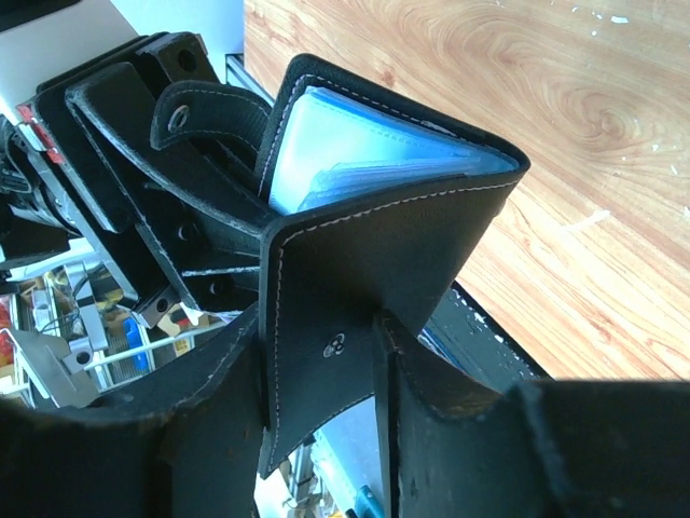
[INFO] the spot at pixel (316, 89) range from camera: 12 cm
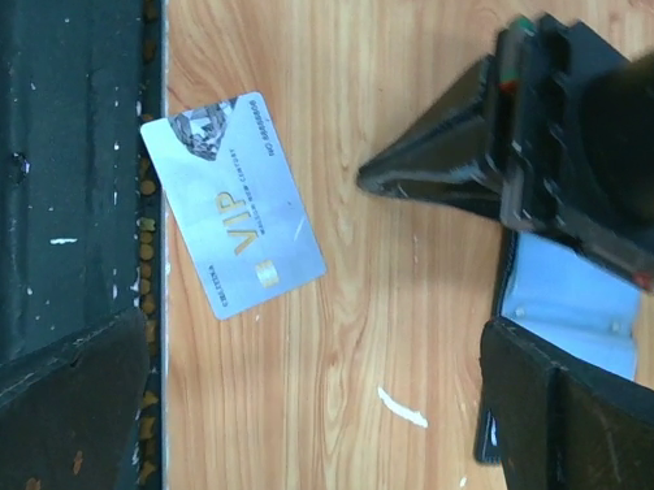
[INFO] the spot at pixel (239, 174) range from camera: 24 cm
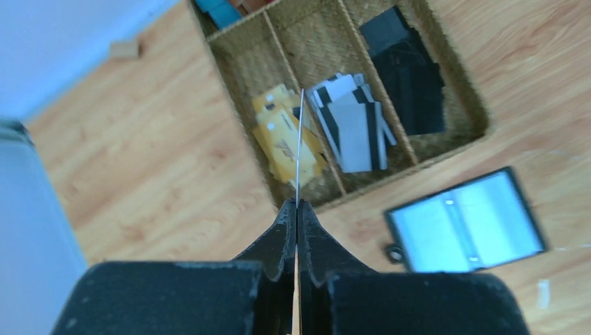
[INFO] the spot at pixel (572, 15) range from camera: 34 cm
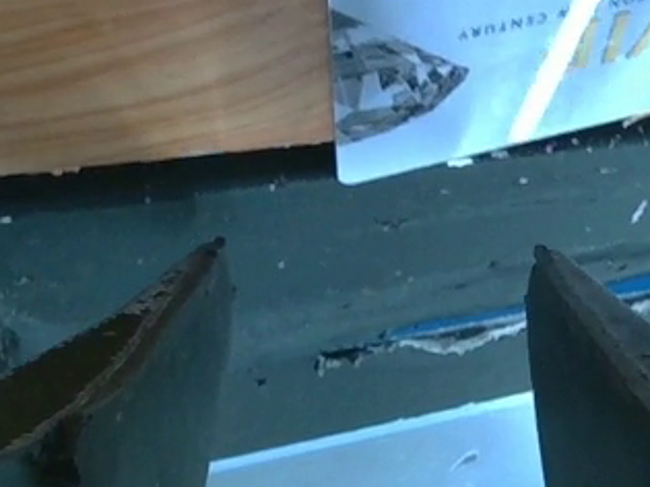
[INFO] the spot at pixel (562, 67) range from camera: 15 cm
